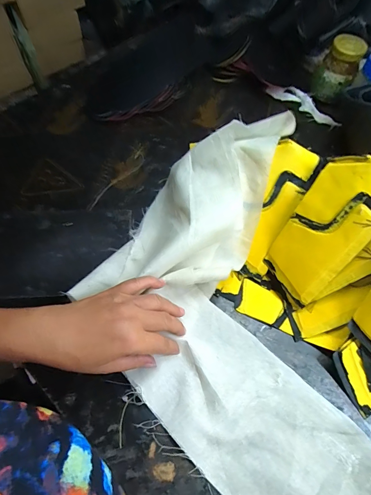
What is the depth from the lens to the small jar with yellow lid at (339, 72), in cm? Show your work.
Edges: (358, 36), (318, 100)
Physical size across the line of sight ≈ 13.3 cm
Size in pixels = √((358 − 318)² + (100 − 36)²) = 75 px
Focal length ≈ 300 px
Depth = focal length × physical size / size in pixels = 300 × 13.3 / 75 = 53.2 cm
